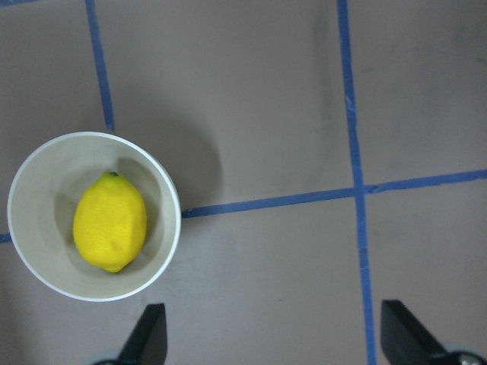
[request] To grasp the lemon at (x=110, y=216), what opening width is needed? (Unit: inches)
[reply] 3.0 in
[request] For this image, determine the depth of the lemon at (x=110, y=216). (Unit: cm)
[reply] 31.8 cm
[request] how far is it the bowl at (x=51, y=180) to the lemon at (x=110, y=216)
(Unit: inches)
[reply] 2.8 in
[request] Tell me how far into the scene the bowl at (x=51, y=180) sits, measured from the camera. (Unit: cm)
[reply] 33.4 cm
